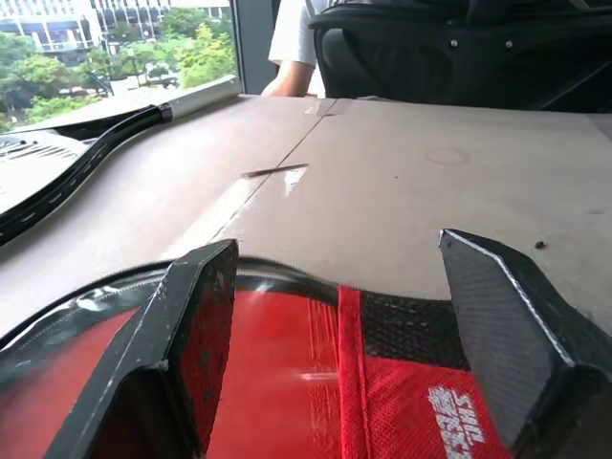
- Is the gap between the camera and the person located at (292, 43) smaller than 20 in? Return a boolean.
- false
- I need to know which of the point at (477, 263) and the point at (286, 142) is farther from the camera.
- Between the point at (477, 263) and the point at (286, 142), the one lying at greater depth is the point at (286, 142).
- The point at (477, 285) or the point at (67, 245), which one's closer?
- For the point at (67, 245) versus the point at (477, 285), closer to the camera is the point at (477, 285).
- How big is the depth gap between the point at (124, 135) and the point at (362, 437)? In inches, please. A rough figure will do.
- Taking the point at (362, 437) as the reference, the point at (124, 135) is farther away by 12 in.
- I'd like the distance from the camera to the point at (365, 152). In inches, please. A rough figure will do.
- Looking through the camera, the point at (365, 152) is about 15 in away.
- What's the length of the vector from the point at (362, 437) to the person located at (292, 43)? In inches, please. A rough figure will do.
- The actual distance between the point at (362, 437) and the person located at (292, 43) is close to 31 in.
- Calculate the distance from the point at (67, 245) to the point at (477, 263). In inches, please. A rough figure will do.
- Straight-line distance, the point at (67, 245) to the point at (477, 263): 10 in.
